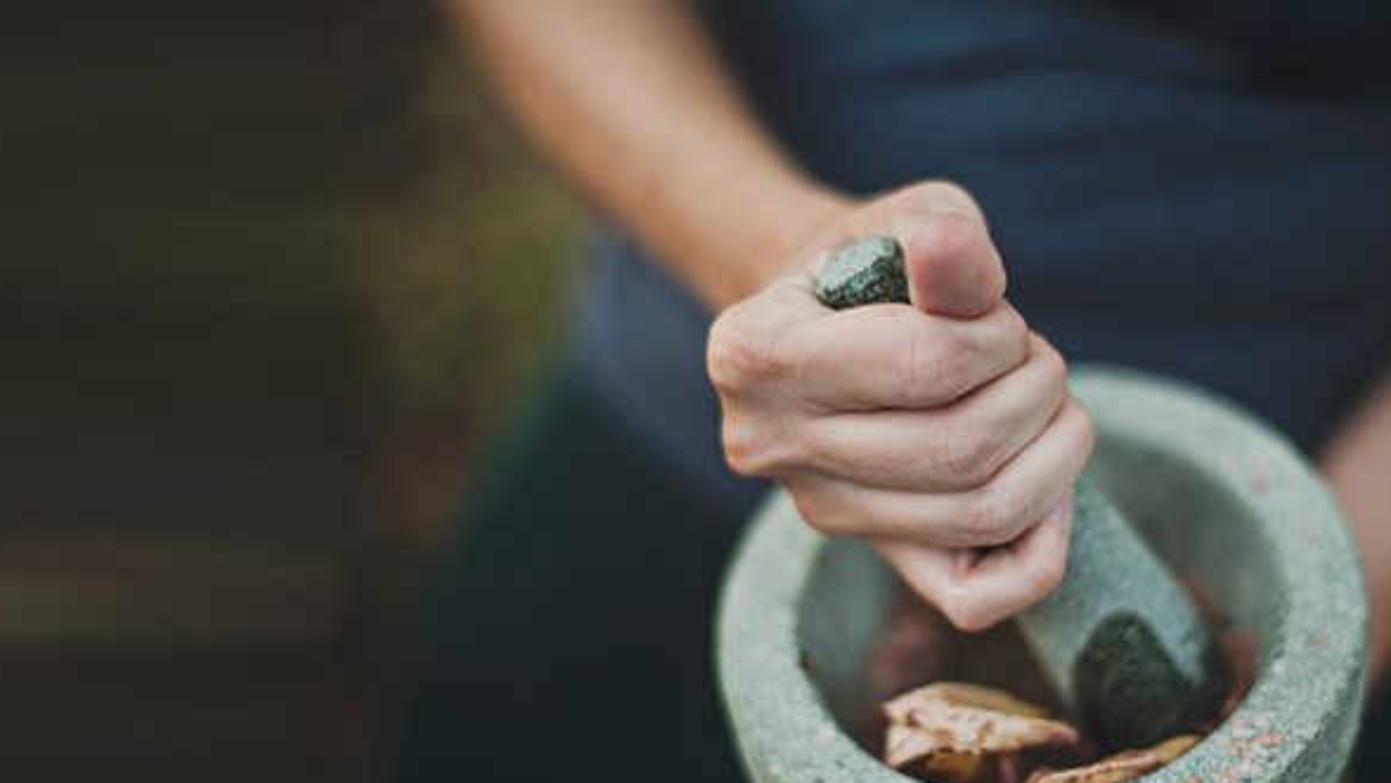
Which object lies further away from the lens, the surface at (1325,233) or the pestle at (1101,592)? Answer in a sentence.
Of the surface at (1325,233) and the pestle at (1101,592), the camera is farther from the surface at (1325,233).
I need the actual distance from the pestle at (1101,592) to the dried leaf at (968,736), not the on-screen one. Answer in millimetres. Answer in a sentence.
The dried leaf at (968,736) lies at a distance from the pestle at (1101,592) of about 51 mm.
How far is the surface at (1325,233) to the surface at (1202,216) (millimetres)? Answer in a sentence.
The surface at (1202,216) lies at a distance from the surface at (1325,233) of about 39 mm.
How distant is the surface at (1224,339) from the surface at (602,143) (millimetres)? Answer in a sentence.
Between the surface at (602,143) and the surface at (1224,339), the distance is 215 mm.
